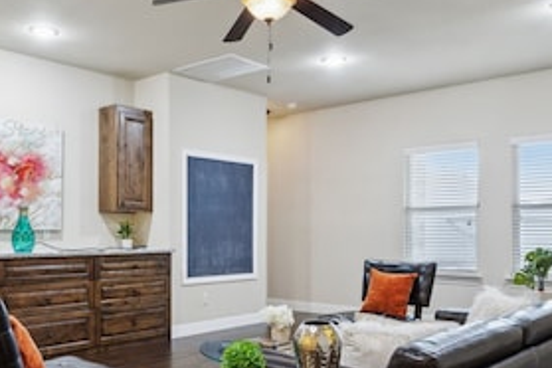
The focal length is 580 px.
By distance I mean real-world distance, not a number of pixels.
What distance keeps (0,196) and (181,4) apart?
2.56 metres

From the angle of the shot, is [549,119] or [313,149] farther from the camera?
[313,149]

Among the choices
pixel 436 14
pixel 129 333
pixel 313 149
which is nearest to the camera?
pixel 436 14

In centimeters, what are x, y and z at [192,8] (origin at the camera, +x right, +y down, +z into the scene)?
(-67, -136, 471)

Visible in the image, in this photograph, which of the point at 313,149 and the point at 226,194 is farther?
the point at 313,149

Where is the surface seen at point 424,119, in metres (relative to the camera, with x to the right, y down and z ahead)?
(1.82, -0.77, 7.41)

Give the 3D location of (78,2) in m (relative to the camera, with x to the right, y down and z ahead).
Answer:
(-1.53, -1.38, 4.57)

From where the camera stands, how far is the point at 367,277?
19.4ft

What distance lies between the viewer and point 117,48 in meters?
5.66

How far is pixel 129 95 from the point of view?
6.84m

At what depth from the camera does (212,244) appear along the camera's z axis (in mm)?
6883

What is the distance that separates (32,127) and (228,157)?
2303mm

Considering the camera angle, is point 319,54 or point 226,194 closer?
point 319,54

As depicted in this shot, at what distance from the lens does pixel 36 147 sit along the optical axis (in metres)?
5.79

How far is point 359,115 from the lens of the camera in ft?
26.3

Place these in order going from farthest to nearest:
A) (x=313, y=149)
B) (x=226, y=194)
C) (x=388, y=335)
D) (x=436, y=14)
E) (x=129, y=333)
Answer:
(x=313, y=149)
(x=226, y=194)
(x=129, y=333)
(x=436, y=14)
(x=388, y=335)

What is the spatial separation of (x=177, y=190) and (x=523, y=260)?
3.92 meters

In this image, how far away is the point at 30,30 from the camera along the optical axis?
203 inches

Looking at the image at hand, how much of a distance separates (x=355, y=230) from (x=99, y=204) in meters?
3.41

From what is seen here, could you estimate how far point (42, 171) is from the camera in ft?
19.1

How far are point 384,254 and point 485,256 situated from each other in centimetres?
129

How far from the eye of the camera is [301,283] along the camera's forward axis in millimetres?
8331

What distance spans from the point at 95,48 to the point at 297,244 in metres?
4.10
